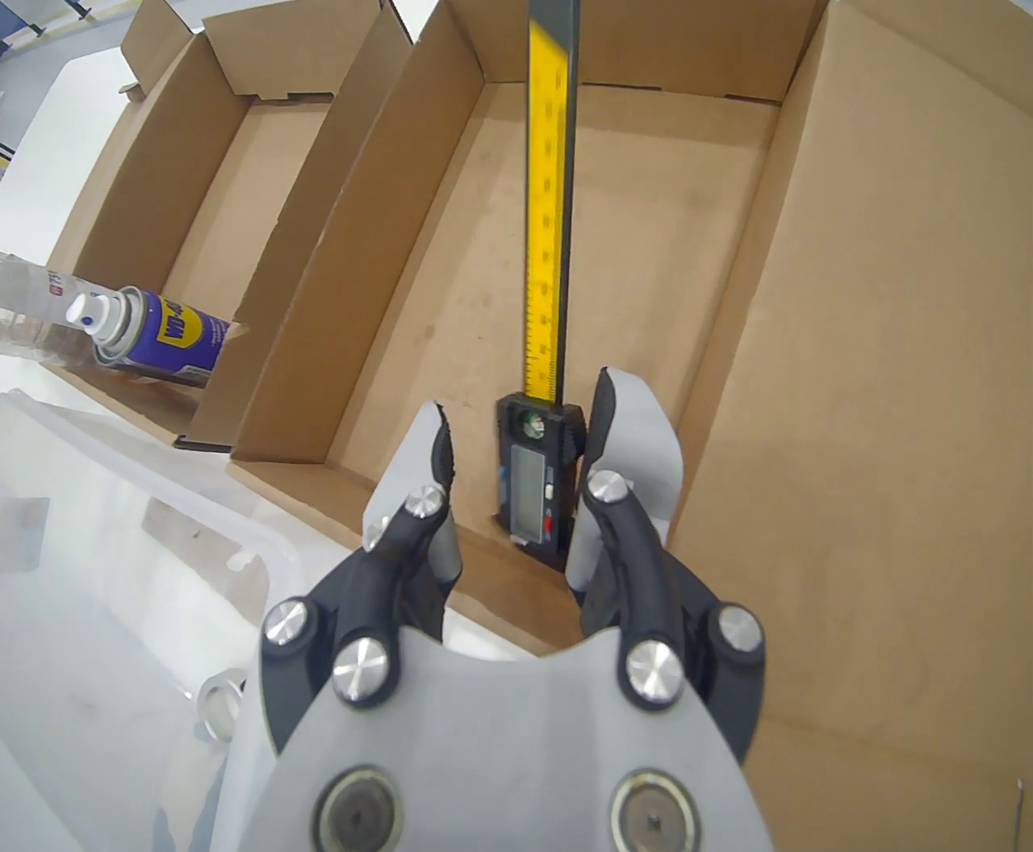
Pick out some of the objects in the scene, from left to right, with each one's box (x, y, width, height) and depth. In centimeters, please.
- brown cardboard box: [50, 0, 361, 446]; 34.7 cm
- blue WD-40 spray can: [66, 286, 163, 101]; 19.6 cm
- metal ring: [197, 668, 50, 75]; 24.1 cm
- brown cardboard box: [235, 0, 798, 852]; 14.3 cm

